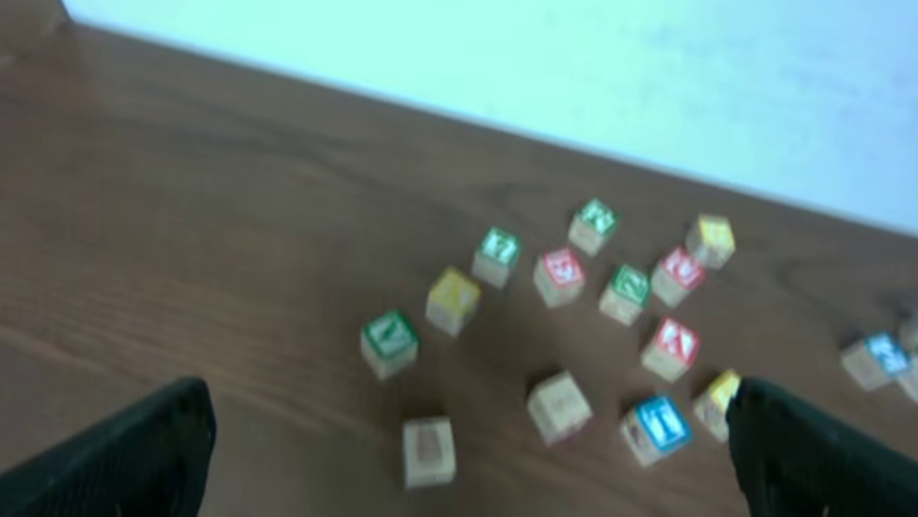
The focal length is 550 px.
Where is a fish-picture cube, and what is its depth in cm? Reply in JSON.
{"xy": [873, 358], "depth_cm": 43.5}
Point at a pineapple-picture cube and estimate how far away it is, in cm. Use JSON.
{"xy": [499, 250], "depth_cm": 44.9}
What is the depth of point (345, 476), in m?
0.35
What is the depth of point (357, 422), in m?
0.37
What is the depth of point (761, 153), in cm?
55.0
